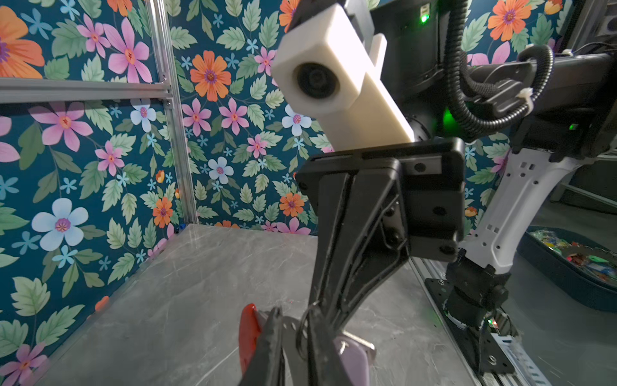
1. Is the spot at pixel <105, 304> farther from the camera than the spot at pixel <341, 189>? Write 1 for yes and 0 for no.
1
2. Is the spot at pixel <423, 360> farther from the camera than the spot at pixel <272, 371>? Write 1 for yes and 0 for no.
1
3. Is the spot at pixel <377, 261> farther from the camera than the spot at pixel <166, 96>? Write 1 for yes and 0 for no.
0
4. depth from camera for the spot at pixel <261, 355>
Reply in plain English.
Maybe 66 millimeters.
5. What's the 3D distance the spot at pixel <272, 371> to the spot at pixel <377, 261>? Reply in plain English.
About 94 millimeters.
